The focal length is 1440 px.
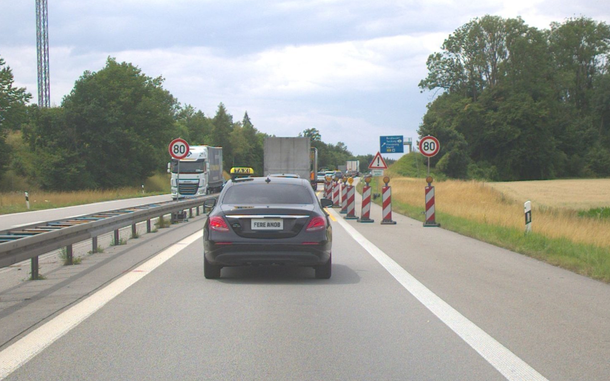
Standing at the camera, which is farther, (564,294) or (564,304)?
(564,294)

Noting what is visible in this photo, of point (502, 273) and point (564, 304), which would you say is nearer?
point (564, 304)

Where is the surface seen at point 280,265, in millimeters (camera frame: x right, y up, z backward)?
(-342, -1044, -19940)

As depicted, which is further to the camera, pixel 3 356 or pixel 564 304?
pixel 564 304

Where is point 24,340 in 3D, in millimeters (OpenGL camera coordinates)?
(-2494, -1324, -12751)

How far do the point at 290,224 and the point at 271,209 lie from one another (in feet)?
1.09

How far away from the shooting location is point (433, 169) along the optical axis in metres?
51.6

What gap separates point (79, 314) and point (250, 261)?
4.19 meters

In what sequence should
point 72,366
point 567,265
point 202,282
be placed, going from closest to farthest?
point 72,366, point 202,282, point 567,265

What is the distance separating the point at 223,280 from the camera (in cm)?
1990

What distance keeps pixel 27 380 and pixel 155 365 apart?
1.19 m

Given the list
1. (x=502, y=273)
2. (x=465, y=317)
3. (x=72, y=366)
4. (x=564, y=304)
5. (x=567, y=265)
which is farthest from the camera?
(x=567, y=265)

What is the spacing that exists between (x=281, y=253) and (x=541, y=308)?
13.0 ft

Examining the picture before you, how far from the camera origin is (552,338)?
43.1ft

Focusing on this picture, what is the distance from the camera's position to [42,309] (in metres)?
15.6

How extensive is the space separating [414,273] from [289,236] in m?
3.04

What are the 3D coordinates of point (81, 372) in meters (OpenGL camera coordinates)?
(-1.65, -1.34, -10.63)

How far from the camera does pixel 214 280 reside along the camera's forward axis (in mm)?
19896

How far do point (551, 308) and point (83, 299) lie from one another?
5428 millimetres

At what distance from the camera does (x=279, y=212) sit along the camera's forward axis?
62.8 ft

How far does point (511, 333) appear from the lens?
13.5 meters

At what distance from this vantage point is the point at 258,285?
19203 mm

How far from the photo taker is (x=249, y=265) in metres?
19.1
